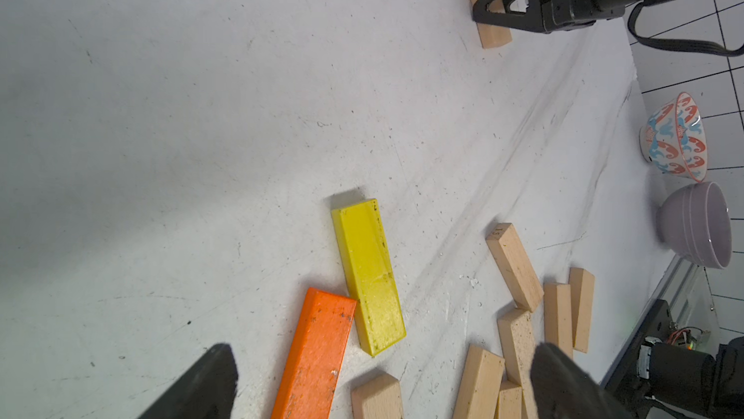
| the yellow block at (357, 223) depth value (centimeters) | 21.5 |
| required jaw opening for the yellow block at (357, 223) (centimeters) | 3.1 |
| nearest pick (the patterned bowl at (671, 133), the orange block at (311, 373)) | orange block |
